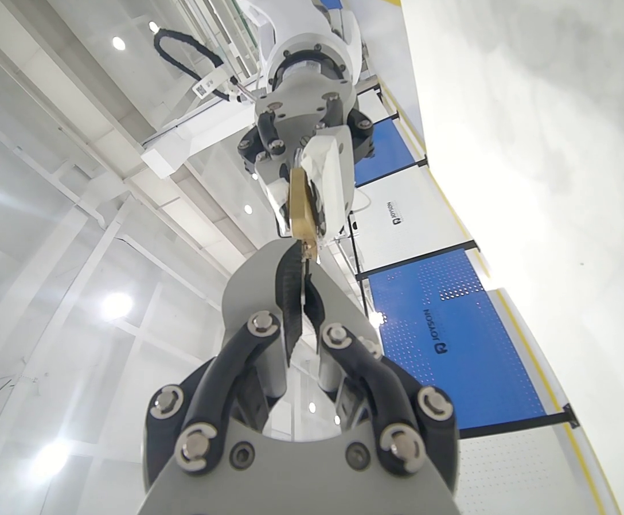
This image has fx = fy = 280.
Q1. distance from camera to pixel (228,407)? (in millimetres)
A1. 68 millimetres.

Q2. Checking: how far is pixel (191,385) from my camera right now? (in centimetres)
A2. 7.5 centimetres.

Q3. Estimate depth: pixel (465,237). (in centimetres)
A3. 253.2 centimetres.

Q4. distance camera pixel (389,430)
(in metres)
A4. 0.062 metres.

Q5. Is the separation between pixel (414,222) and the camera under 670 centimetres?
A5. Yes.

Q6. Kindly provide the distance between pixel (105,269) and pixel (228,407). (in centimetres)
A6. 320.2 centimetres.

